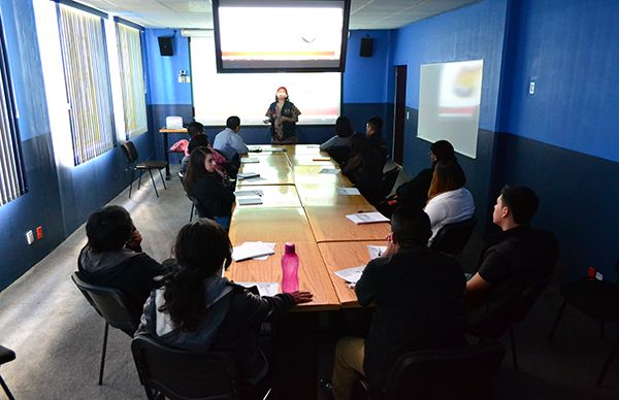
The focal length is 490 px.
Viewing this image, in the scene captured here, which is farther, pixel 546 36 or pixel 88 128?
pixel 88 128

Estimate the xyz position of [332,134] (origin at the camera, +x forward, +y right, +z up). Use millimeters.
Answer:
(10188, 482, 1360)

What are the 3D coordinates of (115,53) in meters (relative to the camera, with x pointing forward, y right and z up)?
(7.51, -2.98, 2.25)

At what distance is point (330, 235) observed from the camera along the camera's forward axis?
3.31 m

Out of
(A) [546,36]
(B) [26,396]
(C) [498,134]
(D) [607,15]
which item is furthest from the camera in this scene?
(C) [498,134]

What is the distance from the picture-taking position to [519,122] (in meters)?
5.10

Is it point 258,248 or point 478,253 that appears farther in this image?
point 478,253

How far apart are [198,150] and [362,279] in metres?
2.68

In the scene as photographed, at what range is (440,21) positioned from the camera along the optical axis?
285 inches

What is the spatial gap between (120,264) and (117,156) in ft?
18.3

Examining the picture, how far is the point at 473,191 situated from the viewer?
19.8 ft

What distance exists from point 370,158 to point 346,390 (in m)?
3.14

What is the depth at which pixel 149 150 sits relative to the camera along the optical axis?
9555 millimetres

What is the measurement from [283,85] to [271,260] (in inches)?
294

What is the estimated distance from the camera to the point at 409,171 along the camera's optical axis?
8938 millimetres

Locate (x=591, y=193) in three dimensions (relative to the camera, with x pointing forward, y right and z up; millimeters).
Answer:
(3926, 2257, 54)

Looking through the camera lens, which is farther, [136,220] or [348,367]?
[136,220]

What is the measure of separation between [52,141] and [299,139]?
565 cm

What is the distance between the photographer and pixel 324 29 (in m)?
5.04

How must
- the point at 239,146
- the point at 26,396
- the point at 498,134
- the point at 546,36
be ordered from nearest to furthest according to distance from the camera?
1. the point at 26,396
2. the point at 546,36
3. the point at 498,134
4. the point at 239,146

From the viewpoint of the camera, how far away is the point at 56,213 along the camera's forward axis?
17.0ft

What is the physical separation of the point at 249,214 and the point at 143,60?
6857 millimetres

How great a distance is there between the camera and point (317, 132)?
401 inches
